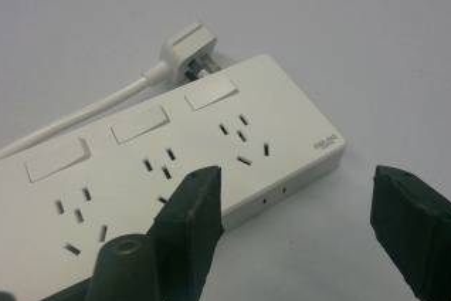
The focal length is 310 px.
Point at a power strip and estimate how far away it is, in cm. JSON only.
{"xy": [78, 192], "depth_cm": 14.9}
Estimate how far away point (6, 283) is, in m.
0.127
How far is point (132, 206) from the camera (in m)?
0.146
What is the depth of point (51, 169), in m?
0.153
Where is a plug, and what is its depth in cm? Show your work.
Position in the image: (190, 46)
Edges: (149, 83), (208, 28)
Span in pixels = √((208 − 149)² + (83 − 28)²) = 81 px
Physical span ≈ 5.2 cm
Distance from the camera = focal length × physical span / span in pixels = 310 × 5.2 / 81 = 19.9 cm
